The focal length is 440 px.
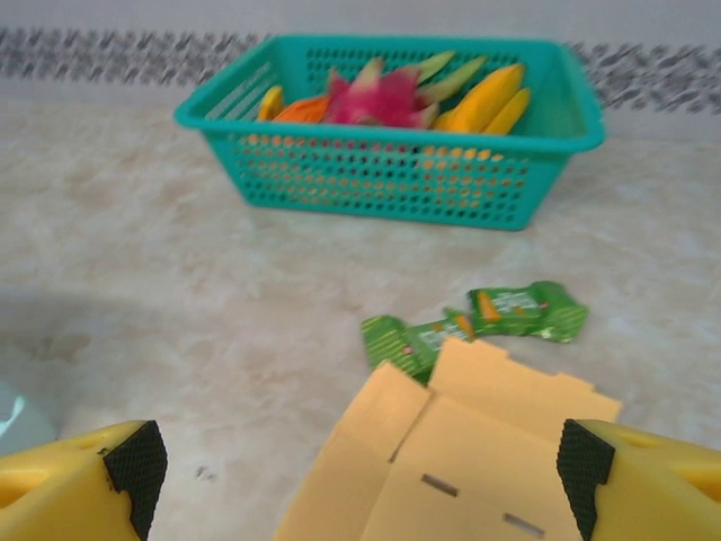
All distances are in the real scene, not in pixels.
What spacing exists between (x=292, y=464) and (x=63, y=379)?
0.584 feet

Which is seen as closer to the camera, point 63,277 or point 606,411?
point 606,411

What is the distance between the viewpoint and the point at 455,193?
37.7 cm

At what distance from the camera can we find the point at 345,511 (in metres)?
0.222

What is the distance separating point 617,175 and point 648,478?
1.609 feet

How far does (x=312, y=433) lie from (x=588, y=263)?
0.876ft

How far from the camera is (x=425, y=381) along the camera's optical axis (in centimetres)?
28.3

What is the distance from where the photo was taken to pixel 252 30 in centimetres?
55.7

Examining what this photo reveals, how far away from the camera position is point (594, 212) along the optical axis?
1.397 feet

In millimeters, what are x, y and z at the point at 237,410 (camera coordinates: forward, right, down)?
(282, -79, 86)

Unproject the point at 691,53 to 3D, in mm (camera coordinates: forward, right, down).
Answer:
(470, 354, -238)

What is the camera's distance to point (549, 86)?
46.6 centimetres

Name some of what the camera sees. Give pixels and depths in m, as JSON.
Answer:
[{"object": "orange box blank", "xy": [473, 451], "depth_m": 0.241}]

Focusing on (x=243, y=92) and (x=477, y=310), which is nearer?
(x=477, y=310)

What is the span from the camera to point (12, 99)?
71.0 cm

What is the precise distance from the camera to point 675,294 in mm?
341

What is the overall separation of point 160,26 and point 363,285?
48.1cm

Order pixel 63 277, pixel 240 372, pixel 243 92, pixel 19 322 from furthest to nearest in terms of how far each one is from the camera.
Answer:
pixel 243 92 > pixel 63 277 > pixel 19 322 > pixel 240 372
